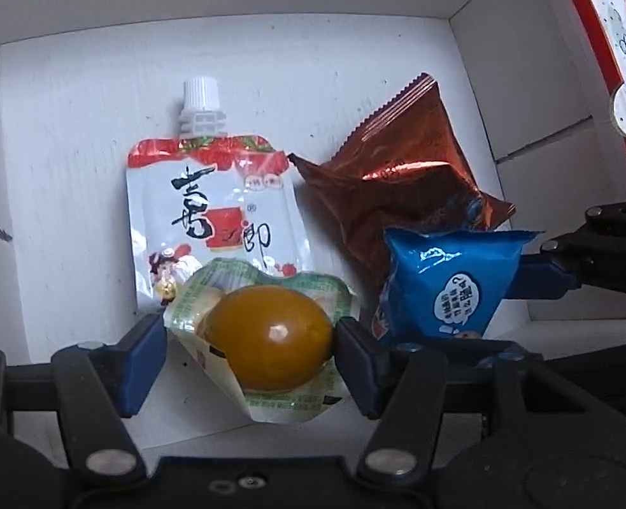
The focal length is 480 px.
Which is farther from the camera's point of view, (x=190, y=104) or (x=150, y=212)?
(x=190, y=104)

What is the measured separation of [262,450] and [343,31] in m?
0.219

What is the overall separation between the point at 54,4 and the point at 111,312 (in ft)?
0.461

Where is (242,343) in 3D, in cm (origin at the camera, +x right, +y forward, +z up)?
(-2.0, 13.7, -2.6)

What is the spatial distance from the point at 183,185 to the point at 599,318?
22.6cm

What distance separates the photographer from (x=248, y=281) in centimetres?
15.7

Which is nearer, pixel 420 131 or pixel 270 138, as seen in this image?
pixel 420 131

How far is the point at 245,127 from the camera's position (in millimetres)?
220

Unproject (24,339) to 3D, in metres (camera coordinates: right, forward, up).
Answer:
(-0.120, 0.172, -0.038)

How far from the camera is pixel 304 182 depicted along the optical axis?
223 millimetres

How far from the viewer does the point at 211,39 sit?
8.54 inches

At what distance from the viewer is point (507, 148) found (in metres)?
0.263

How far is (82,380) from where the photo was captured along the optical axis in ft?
0.270

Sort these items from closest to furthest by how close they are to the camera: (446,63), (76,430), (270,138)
(76,430), (270,138), (446,63)

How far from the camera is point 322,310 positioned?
0.493 feet

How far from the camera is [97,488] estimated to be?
0.179 feet

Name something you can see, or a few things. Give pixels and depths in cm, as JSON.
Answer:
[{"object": "brown foil packet", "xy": [395, 183], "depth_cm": 19.7}, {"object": "white jelly pouch", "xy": [207, 201], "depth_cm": 18.0}, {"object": "packaged brown egg", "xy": [271, 345], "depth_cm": 13.6}]

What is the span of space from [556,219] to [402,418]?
0.208 meters
